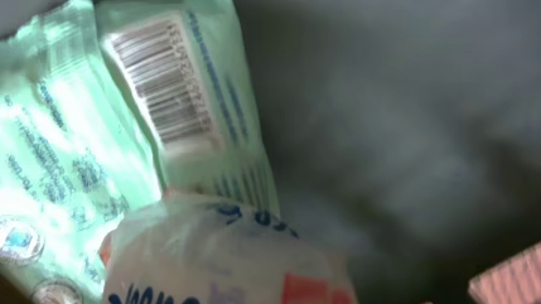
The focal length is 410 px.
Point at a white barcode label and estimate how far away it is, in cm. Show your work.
Location: (150, 47)
Edges: (141, 24), (185, 152)
Apparent span = sqrt((185 - 141)**2 + (152 - 24)**2) = 135 px
Real span ~ 2.7 cm
Depth = focal length * real span / apparent span = 410 * 2.7 / 135 = 8.2 cm
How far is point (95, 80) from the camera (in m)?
0.083
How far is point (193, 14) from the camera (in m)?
0.084
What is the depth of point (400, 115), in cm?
10.6
